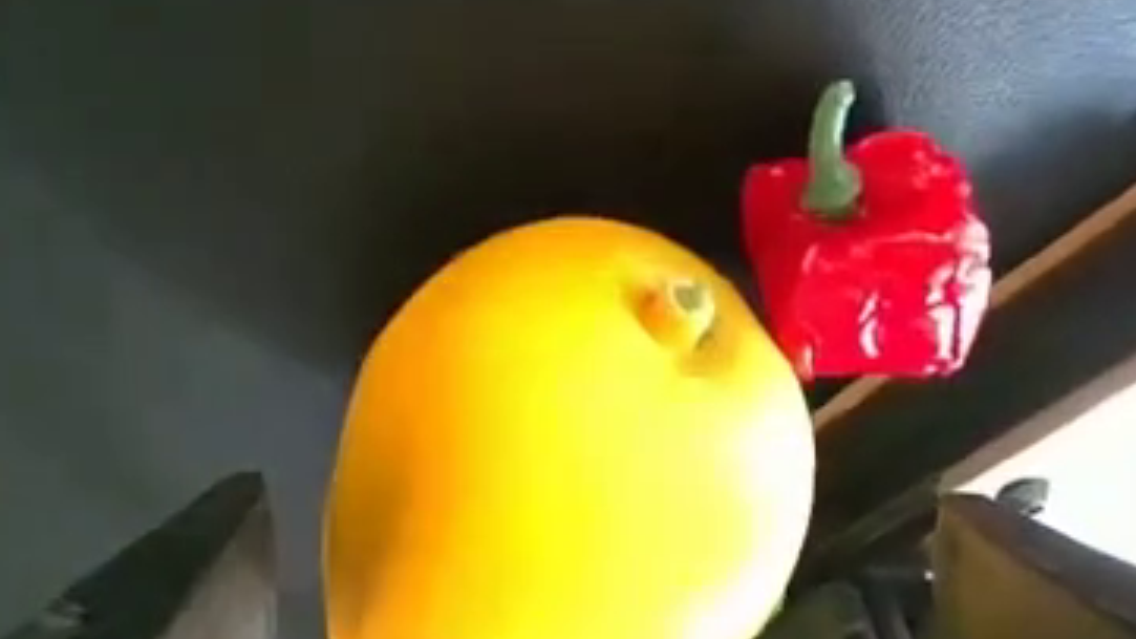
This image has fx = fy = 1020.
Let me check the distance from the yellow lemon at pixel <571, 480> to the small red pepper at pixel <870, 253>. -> About 4.0 cm, straight-line.
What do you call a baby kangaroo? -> A joey
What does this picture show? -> It's a close-up of a large, smooth yellow fruit beside a glossy red pepper on a dark surface, with parts of a gripper at the bottom edge.
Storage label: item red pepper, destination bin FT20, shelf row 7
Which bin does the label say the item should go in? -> It should go in bin FT20.
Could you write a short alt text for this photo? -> A shiny yellow fruit and a red pepper with a green stem on a dark surface.
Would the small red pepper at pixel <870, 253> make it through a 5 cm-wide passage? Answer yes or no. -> yes
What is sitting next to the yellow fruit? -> A red pepper is next to the yellow fruit.
